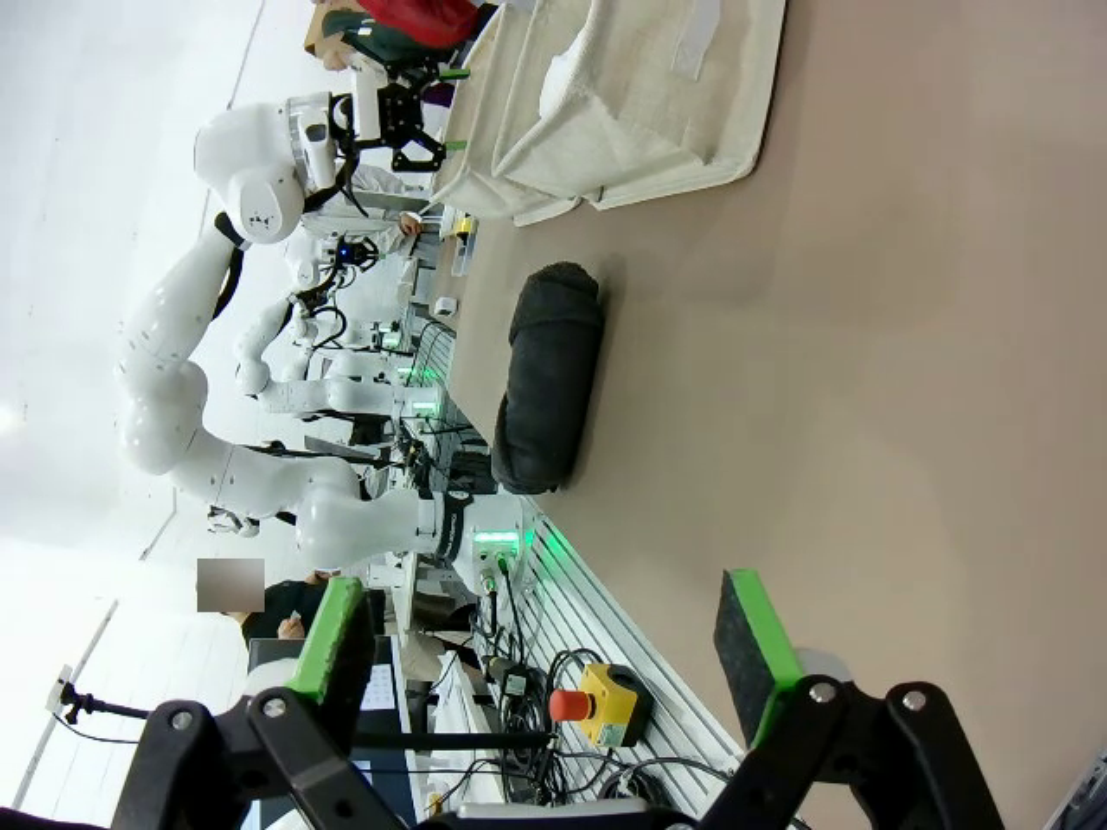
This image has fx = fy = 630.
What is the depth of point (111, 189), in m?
3.795
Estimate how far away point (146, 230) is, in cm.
397.5
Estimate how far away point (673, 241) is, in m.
0.465
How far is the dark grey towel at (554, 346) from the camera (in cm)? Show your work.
True size ≈ 21.3 cm
Edges: (532, 493), (567, 262)
Size in pixels = sqrt((567 - 532)^2 + (493 - 262)^2) = 234 px
Distance = focal length * true size / size in pixels = 630 * 21.3 / 234 = 57.3 cm
